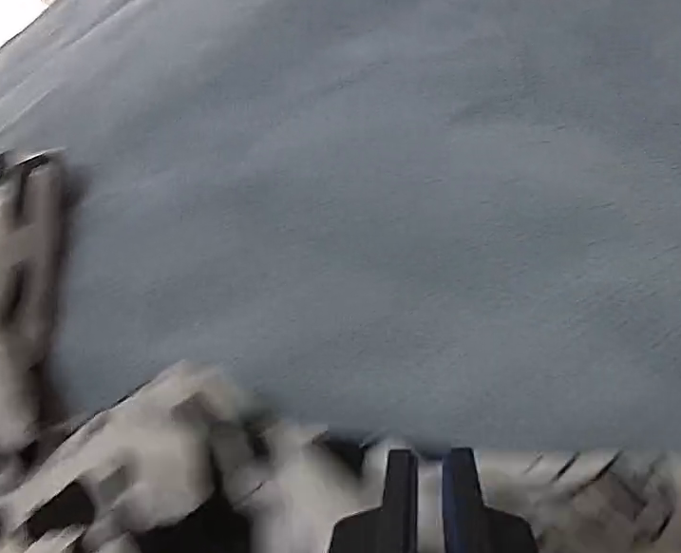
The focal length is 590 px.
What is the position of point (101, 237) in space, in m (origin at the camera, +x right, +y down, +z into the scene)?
(-0.116, -0.020, 0.264)

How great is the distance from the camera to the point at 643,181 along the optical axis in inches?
6.09

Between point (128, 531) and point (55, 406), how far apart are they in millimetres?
88

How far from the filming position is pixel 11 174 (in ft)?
0.857

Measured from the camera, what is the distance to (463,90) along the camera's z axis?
0.215 metres

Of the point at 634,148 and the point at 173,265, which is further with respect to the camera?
the point at 173,265

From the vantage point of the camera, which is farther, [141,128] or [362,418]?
[141,128]

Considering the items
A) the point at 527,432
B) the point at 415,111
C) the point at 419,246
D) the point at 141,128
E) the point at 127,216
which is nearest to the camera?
the point at 527,432

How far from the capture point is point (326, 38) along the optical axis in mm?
286

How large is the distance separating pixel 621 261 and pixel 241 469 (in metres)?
0.114

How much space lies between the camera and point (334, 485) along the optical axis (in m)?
0.128

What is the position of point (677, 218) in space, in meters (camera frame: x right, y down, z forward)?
(0.093, -0.018, 0.142)

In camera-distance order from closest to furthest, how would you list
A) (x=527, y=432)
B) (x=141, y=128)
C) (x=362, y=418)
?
1. (x=527, y=432)
2. (x=362, y=418)
3. (x=141, y=128)

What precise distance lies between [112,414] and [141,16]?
41.3 centimetres

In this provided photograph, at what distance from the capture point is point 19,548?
14.9 centimetres

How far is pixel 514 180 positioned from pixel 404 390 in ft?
0.252

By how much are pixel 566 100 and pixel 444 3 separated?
4.29 inches

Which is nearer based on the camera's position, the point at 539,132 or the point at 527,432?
the point at 527,432

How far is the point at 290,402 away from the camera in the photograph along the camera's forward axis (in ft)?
0.540

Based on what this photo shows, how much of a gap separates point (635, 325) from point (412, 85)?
14.2 centimetres

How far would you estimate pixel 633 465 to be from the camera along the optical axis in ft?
0.361

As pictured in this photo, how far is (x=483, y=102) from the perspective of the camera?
20.6 cm

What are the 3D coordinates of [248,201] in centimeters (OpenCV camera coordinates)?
(-3.7, -3.0, 22.8)
